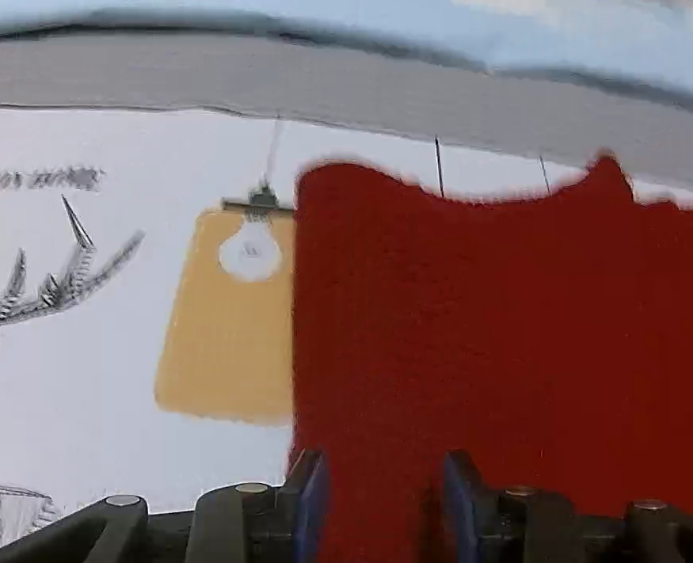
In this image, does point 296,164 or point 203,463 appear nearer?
point 203,463

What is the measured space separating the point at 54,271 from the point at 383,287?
0.16 meters

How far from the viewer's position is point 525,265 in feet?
0.89

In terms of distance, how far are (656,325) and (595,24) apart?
0.35m

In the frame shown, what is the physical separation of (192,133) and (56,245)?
10.7 centimetres

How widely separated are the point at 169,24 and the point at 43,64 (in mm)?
101

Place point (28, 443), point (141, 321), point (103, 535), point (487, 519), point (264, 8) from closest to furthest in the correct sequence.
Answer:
point (103, 535) < point (487, 519) < point (28, 443) < point (141, 321) < point (264, 8)

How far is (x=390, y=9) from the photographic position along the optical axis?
43.8 cm

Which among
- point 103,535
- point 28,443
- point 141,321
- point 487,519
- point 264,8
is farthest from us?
point 264,8

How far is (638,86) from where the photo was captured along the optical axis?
43.8cm

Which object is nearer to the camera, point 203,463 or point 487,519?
point 487,519

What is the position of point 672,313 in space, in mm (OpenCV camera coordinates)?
(163, 14, 265)

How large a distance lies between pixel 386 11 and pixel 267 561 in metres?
0.43

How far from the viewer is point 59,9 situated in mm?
402

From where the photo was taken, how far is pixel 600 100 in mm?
419

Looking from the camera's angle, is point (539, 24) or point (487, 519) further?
point (539, 24)

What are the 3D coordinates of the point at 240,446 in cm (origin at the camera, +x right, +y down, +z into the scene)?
(-4.3, 6.5, 22.7)

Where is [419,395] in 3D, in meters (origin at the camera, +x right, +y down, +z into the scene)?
(0.027, 0.042, 0.217)

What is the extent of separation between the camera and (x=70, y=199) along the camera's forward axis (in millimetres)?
299

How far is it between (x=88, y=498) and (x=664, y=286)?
288 millimetres

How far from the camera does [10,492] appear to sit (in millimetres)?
201

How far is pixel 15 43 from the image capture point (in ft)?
1.31

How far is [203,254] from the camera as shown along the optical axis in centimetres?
28.4
